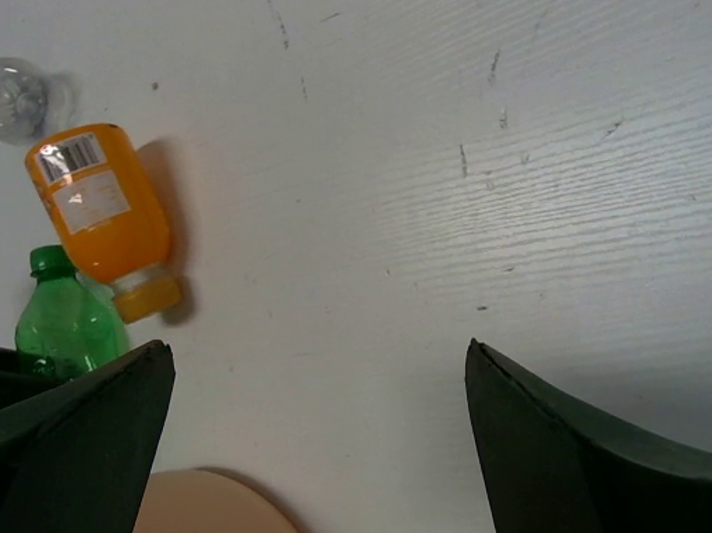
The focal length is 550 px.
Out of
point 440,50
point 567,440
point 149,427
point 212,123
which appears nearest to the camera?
point 567,440

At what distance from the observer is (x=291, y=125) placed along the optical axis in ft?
1.005

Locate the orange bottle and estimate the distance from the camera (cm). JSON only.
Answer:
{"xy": [106, 206], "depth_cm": 31.9}

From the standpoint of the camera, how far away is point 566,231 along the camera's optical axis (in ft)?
0.755

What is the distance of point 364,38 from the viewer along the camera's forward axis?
28.1 cm

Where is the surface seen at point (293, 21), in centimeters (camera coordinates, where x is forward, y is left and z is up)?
(30.5, 3.5, 13.5)

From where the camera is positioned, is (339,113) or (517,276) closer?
(517,276)

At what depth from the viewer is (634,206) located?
0.710 ft

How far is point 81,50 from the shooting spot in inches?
16.24

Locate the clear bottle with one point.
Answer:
(0, 93)

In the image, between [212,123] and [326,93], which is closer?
[326,93]

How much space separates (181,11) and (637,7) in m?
0.267

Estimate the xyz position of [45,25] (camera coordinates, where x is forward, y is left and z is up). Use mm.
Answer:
(438, 251, 194)

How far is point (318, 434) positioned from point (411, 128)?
0.170 m

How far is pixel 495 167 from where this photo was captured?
0.246 m

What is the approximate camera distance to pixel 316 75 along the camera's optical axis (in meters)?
0.297

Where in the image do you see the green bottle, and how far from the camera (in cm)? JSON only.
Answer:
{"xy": [67, 330], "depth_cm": 34.0}

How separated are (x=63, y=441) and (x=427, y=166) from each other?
0.688 ft

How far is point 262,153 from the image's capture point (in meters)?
0.318

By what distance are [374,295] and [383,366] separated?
36 millimetres
